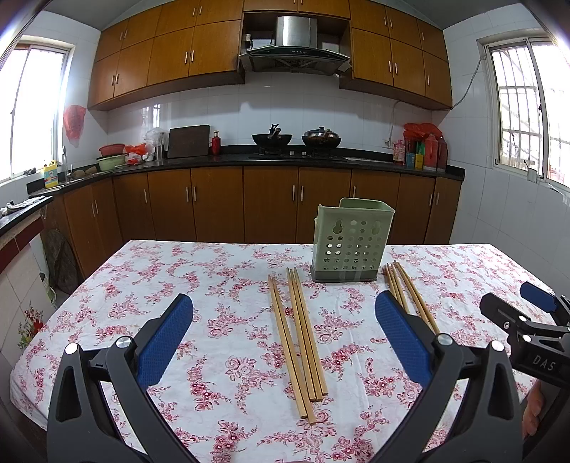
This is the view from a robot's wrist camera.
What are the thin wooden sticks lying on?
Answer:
A white tablecloth with a red floral pattern
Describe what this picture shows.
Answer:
A kitchen with brown cabinets and a range hood is seen behind a table holding a pale green perforated container and several thin wooden sticks, with black and blue gripper parts in the foreground.
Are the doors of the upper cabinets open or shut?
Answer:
The upper cabinet doors are shut.
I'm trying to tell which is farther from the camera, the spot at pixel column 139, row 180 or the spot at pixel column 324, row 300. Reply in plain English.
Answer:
The spot at pixel column 139, row 180 sits farther back.
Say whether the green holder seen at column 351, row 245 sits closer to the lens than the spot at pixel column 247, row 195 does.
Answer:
yes
